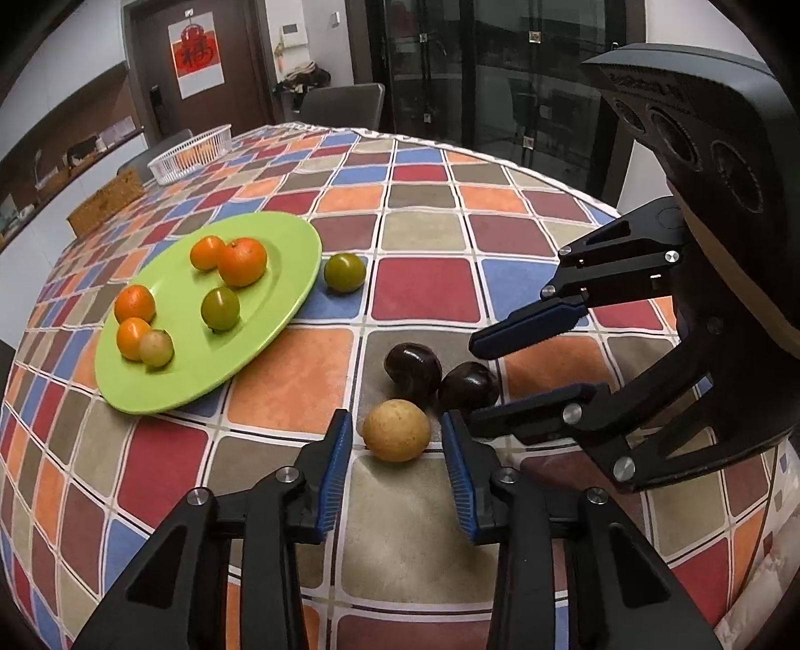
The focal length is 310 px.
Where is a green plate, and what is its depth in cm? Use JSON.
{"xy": [165, 380], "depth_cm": 15.1}
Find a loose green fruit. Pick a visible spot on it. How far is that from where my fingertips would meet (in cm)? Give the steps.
Where the fingertips would meet: pixel (396, 419), depth ~ 13.1 cm
Loose green fruit: pixel (344, 271), depth ~ 19.4 cm
Forward = object depth - fingertip depth = 19.4 - 13.1 = 6.3 cm
Right of the fingertips ~ -3.4 cm
Down from the fingertips ~ -7.9 cm
Total distance = sqrt(forward**2 + right**2 + down**2) = sqrt(6.3**2 + (-3.4)**2 + (-7.9)**2) = 10.7 cm
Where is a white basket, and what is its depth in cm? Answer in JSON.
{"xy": [193, 153], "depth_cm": 51.3}
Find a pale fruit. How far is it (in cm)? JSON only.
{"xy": [156, 348], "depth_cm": 15.6}
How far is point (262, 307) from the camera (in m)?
0.191
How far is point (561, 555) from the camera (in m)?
0.095
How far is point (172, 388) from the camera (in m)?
0.143
